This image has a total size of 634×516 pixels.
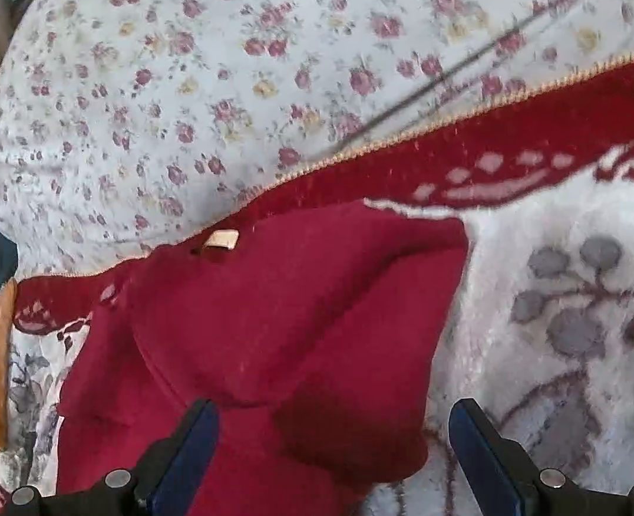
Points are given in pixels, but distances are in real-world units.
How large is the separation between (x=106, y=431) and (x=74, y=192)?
456 millimetres

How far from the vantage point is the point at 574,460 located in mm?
97

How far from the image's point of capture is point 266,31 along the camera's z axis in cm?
33.1

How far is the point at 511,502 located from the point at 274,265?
20.7 cm

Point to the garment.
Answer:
[266, 339]

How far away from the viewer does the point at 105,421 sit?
0.268 meters

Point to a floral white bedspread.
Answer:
(266,38)

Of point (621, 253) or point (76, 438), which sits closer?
point (621, 253)

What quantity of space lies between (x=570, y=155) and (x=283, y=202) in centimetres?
27.3

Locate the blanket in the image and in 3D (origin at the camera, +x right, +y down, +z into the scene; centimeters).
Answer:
[620,333], at (13.8, 2.9, 12.0)

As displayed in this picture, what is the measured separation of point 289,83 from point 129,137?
249 millimetres

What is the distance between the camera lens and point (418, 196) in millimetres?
262

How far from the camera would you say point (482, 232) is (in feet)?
0.674

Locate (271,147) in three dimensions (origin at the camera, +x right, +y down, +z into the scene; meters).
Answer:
(-0.049, -0.121, 0.379)

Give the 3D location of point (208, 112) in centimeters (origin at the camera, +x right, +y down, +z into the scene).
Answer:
(-12.4, -17.0, 38.4)

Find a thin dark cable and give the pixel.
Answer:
(479, 52)

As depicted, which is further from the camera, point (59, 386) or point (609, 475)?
point (59, 386)

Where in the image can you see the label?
(220, 240)

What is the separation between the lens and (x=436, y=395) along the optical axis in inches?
6.07

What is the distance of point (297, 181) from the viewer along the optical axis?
379 mm

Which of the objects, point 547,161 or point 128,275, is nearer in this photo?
point 547,161

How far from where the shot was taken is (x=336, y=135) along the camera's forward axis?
351 millimetres
